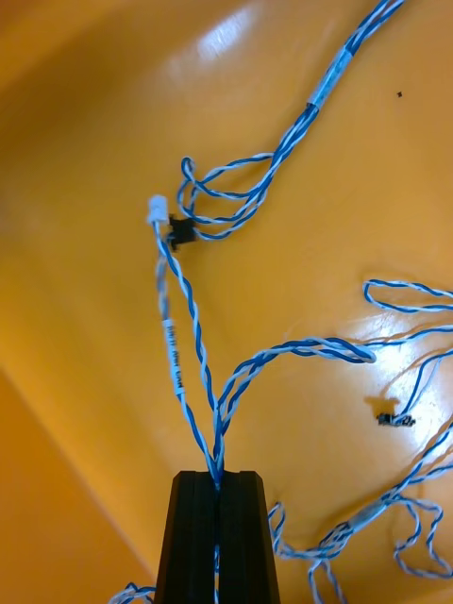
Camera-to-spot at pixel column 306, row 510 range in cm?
18.0

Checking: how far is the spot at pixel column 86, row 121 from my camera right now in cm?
14.1

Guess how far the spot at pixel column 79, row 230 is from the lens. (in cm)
15.2

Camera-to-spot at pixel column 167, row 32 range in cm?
13.1

